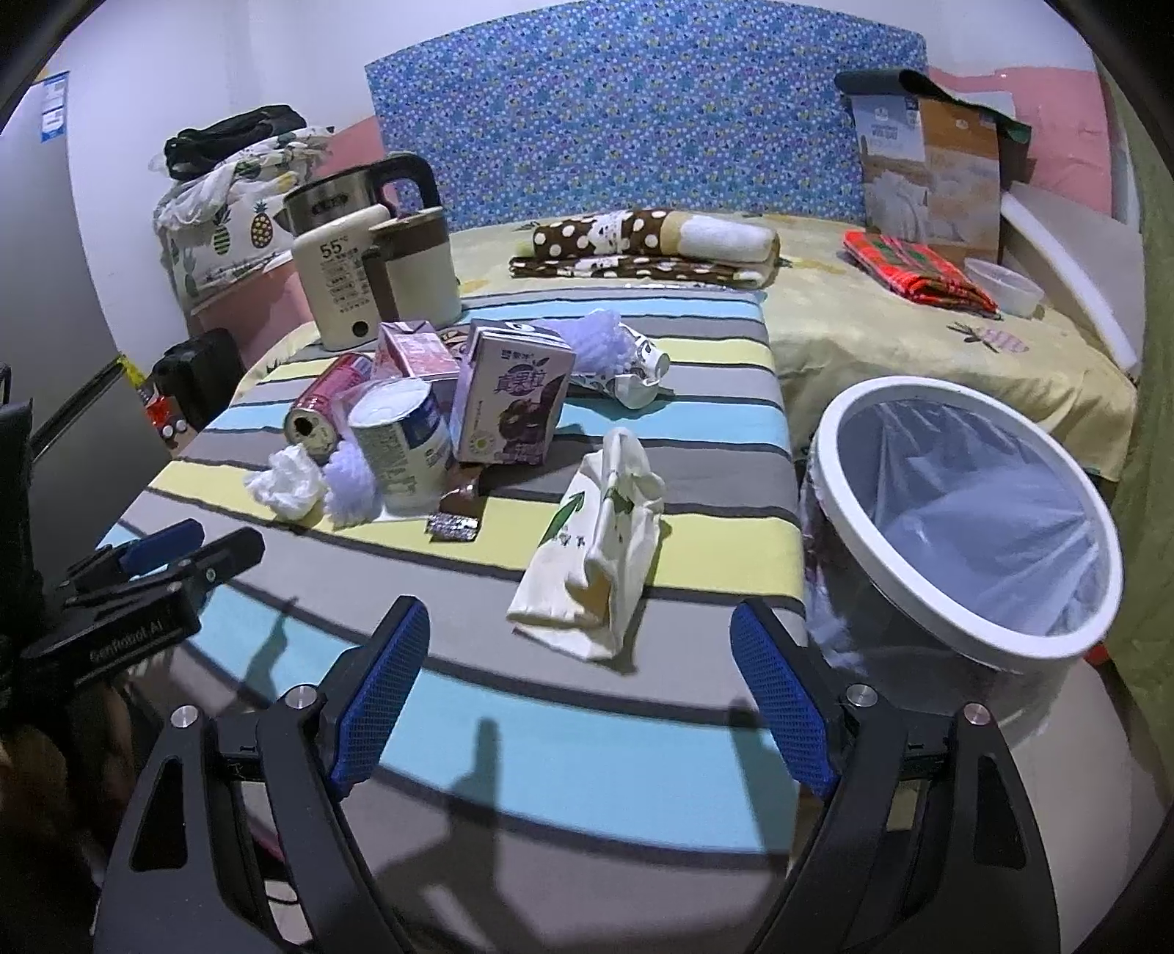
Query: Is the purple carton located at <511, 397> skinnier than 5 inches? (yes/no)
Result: Yes
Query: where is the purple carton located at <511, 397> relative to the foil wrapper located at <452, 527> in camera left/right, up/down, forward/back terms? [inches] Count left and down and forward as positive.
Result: [-1.1, -2.6, 0.1]
